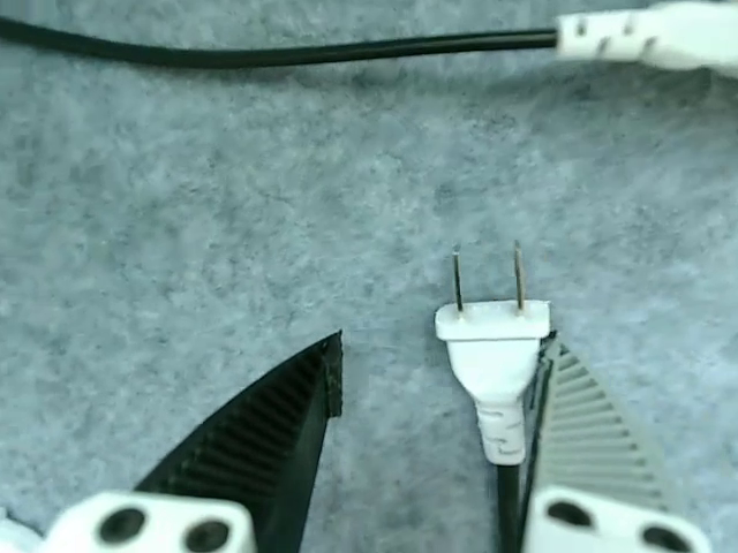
What is the Euclidean distance between the white two-prong plug at pixel (495, 347) and pixel (466, 509)? Tell me briefly.
Close to 49 mm.

Work out how far the white two-prong plug at pixel (495, 347) is from the camera's viewpoint. Tell me briefly.
Looks like 120 mm.

Checking: how far is pixel (358, 469) from pixel (688, 480)? Tell me briefly.
They're about 83 mm apart.

Estimate how far from the lens pixel (180, 96) is. Tell me briefly.
120 mm or so.

How far does the camera sit from pixel (678, 97)? Tell me briefly.
I'd say 110 mm.

Does pixel (358, 469) appear deeper in the image than pixel (724, 115)? Answer yes or no.
Yes

How far is pixel (445, 217) from me, looking through this camera? Tell me briefly.
I'd say 120 mm.

